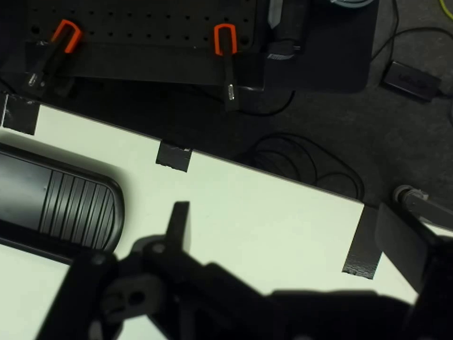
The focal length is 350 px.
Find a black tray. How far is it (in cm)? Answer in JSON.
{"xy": [37, 204], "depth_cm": 54.6}
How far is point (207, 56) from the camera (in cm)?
49.2
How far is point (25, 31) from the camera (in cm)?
50.8
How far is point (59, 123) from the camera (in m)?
0.523
